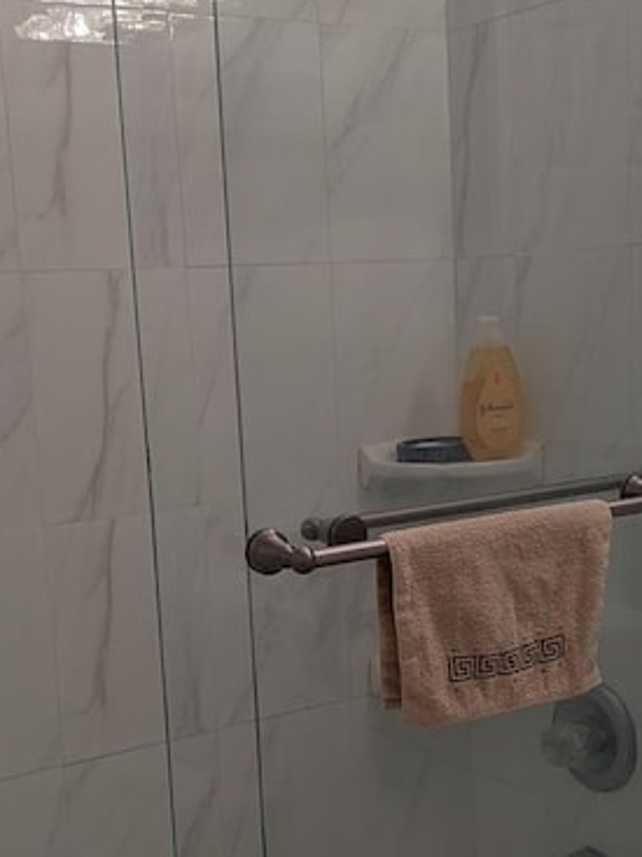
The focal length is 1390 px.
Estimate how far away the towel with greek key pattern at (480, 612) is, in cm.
157.5
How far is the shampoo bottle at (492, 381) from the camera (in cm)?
164.2
